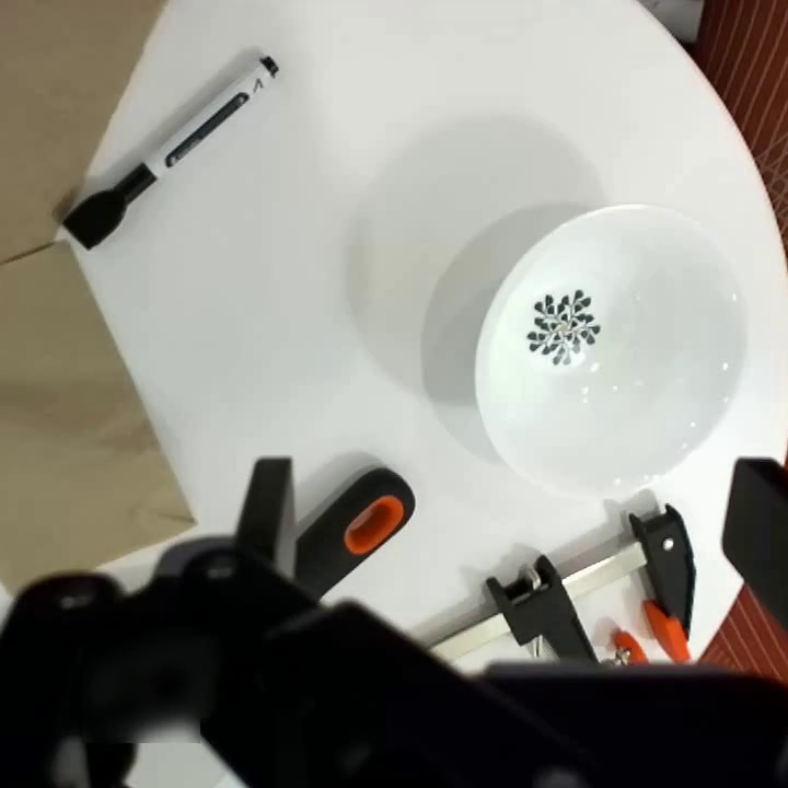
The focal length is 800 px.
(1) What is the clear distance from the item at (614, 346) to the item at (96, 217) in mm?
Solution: 134
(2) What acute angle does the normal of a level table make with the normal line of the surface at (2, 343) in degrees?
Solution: 1
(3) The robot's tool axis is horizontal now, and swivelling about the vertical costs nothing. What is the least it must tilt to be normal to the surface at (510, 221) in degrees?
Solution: 90
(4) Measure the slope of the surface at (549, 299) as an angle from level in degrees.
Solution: 2
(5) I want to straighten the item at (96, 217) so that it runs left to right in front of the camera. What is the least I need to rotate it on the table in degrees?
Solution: 40
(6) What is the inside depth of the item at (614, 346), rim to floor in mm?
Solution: 61
